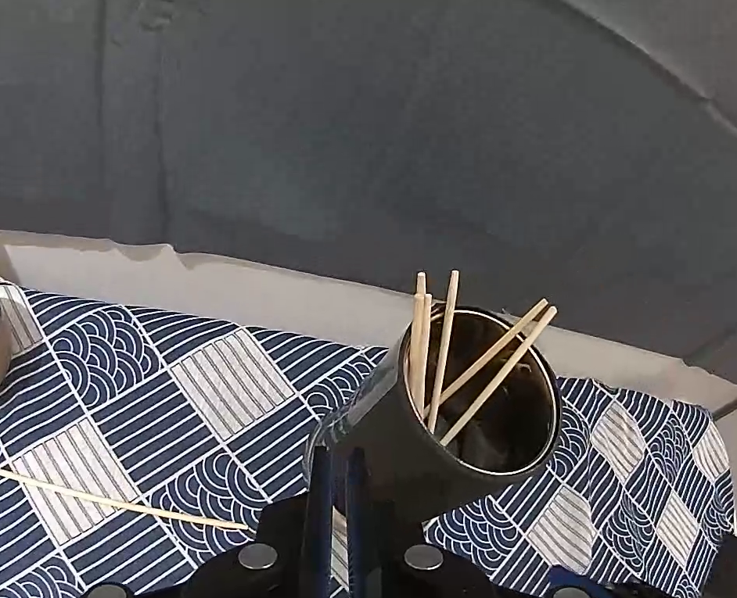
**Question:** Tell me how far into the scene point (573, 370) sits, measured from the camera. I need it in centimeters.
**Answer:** 51.6 centimeters.

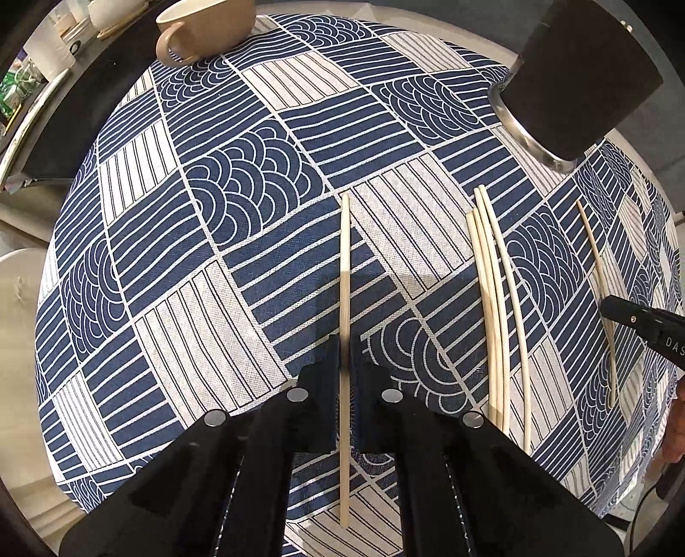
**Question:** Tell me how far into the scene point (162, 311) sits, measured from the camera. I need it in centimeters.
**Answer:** 12.4 centimeters.

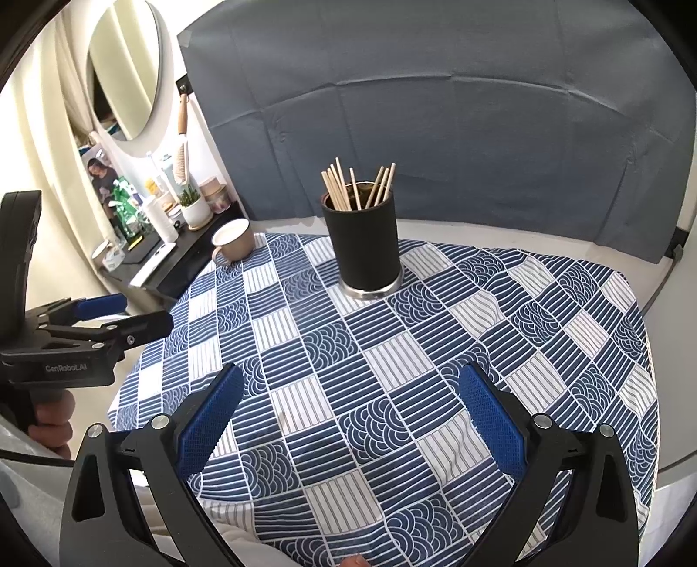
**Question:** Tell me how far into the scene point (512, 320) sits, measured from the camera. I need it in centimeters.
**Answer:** 35.5 centimeters.

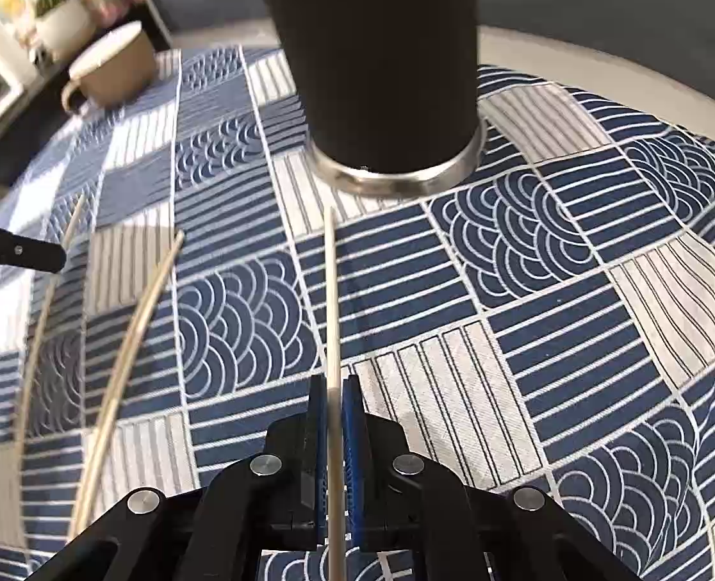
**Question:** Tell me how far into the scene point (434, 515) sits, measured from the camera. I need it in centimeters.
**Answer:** 6.3 centimeters.

